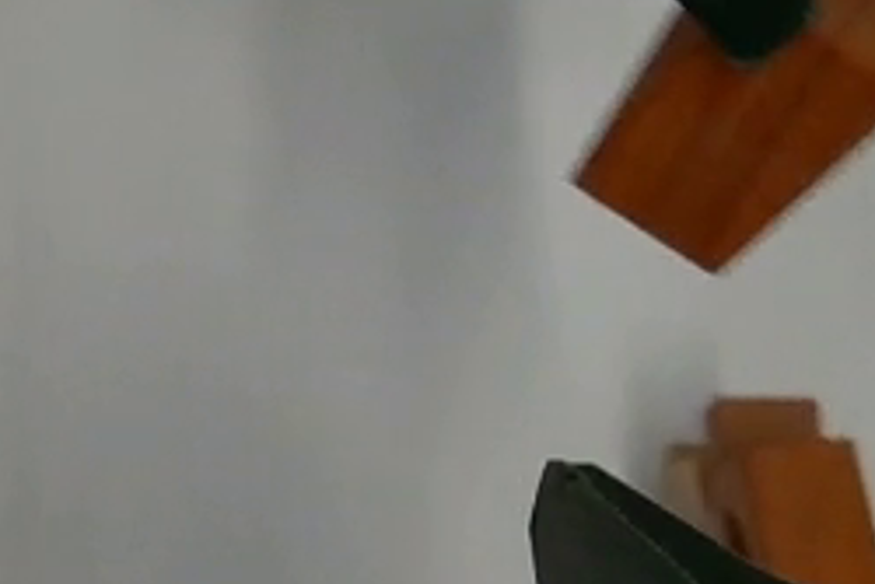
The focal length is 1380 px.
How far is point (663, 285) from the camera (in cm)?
49.4
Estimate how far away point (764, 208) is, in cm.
20.6
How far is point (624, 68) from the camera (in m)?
0.53
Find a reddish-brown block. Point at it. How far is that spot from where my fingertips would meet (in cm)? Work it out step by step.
Where the fingertips would meet: pixel (213, 504), depth ≈ 14.9 cm
Reddish-brown block: pixel (715, 145), depth ≈ 20.2 cm
Ahead = object depth - fingertip depth = 20.2 - 14.9 = 5.3 cm
Right of the fingertips ≈ 7.3 cm
Down from the fingertips ≈ -4.5 cm
Distance = √(ahead² + right² + down²) = √(5.3² + 7.3² + (-4.5)²) = 10.1 cm
